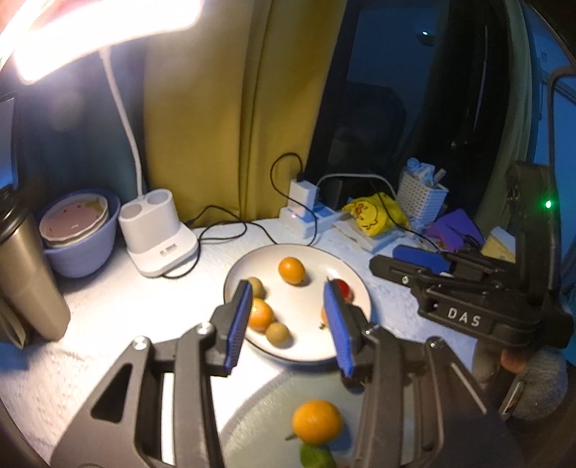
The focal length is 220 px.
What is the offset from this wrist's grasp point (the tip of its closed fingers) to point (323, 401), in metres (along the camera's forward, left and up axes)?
(0.011, -0.031, -0.105)

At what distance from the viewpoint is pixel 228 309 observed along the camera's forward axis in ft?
0.301

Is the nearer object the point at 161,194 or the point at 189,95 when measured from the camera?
the point at 189,95

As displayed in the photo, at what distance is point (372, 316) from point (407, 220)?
256 mm

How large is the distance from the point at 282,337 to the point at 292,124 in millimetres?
291

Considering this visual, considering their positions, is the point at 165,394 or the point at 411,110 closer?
the point at 165,394

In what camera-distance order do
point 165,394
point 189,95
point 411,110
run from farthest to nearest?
1. point 411,110
2. point 189,95
3. point 165,394

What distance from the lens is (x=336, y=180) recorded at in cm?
40.5

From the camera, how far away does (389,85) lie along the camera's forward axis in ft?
1.481

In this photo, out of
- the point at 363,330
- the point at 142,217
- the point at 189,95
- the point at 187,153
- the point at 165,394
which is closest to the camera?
the point at 363,330

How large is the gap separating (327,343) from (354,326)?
0.554 ft

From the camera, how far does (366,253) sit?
0.380 m

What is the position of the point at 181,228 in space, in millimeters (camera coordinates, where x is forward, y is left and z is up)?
(323, 167, 8)

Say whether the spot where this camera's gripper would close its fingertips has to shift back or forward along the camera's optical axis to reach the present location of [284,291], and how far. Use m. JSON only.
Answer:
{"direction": "forward", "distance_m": 0.148}

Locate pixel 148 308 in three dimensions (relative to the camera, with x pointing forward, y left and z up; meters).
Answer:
(0.218, 0.166, -0.091)

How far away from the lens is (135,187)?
25.4 cm

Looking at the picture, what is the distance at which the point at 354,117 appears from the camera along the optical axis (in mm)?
466

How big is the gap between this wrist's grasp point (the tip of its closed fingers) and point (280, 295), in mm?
149

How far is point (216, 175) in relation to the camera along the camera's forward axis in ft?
1.062

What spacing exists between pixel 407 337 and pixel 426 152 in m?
0.832

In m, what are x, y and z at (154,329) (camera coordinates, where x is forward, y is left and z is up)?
(0.197, 0.148, -0.109)

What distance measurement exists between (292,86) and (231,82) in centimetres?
9.2

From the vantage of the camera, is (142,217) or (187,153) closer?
(142,217)

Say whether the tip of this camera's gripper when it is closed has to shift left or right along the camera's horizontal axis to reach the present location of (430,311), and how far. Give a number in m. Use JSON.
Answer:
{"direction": "right", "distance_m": 0.084}

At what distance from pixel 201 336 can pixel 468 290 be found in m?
0.140

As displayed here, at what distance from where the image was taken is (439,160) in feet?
2.771

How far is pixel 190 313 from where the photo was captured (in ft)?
0.755
